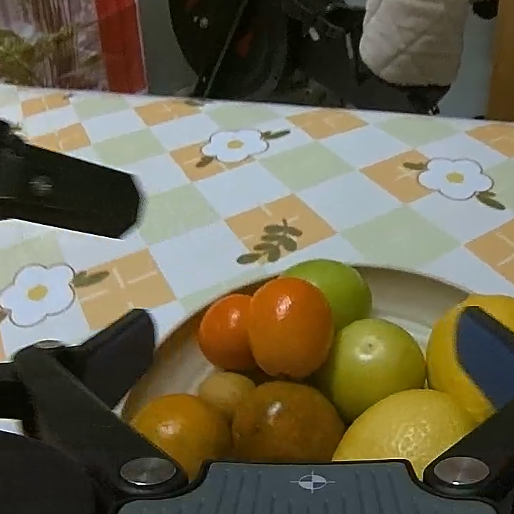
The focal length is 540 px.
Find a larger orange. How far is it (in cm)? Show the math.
Pixel: (288, 314)
Edges: (290, 278), (290, 378)
Span in the image = 378 - 278 = 100 px
Real span: about 4.1 cm
Depth = focal length * real span / span in the image = 540 * 4.1 / 100 = 22.1 cm
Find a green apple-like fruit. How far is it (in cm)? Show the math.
Pixel: (375, 359)
Edges: (319, 388), (415, 341)
Span in the image = sqrt((415 - 319)^2 + (388 - 341)^2) = 107 px
Real span: about 4.4 cm
Depth = focal length * real span / span in the image = 540 * 4.4 / 107 = 22.2 cm
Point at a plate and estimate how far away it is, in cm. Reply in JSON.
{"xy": [407, 298], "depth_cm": 26.8}
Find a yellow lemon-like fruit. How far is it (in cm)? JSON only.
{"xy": [415, 427], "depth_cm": 16.8}
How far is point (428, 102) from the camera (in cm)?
110.9
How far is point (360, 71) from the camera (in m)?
1.091
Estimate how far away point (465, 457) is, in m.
0.062
